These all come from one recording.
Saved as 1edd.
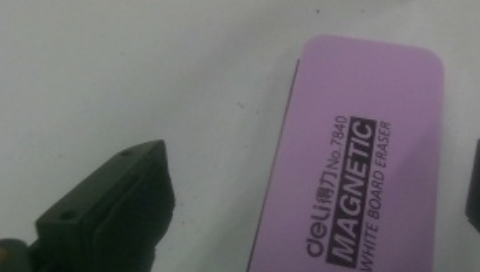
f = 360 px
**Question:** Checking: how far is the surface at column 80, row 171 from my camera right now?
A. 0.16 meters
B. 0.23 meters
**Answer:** A.

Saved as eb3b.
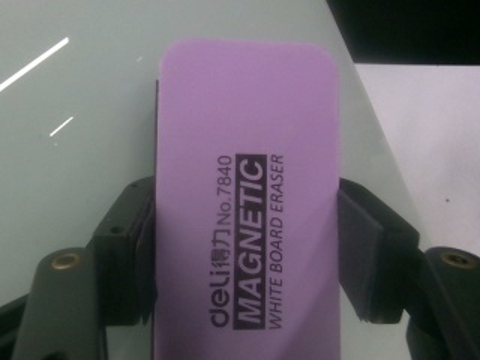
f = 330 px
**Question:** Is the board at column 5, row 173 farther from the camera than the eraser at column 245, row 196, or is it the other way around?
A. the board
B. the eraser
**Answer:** A.

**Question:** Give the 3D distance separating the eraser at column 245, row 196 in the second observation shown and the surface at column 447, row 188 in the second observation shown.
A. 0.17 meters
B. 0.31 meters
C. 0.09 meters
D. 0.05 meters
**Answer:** B.

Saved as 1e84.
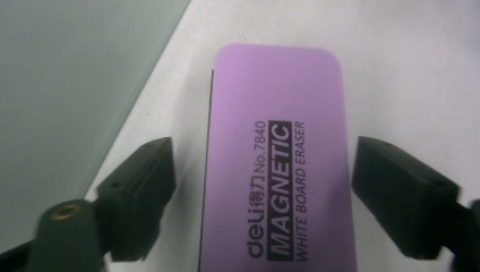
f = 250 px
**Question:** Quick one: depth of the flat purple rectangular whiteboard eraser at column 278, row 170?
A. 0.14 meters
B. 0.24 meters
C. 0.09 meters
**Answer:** C.

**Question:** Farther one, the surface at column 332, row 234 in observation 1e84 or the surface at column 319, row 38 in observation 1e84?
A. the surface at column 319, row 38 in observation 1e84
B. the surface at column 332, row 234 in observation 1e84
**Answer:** A.

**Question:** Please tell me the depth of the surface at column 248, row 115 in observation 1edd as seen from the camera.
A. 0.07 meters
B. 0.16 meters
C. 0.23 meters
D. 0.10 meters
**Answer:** B.

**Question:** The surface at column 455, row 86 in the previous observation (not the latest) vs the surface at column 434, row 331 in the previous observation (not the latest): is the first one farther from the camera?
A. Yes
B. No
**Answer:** A.

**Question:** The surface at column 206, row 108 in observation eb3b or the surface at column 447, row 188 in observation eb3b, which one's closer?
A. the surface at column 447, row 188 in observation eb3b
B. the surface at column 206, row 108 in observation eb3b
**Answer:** B.

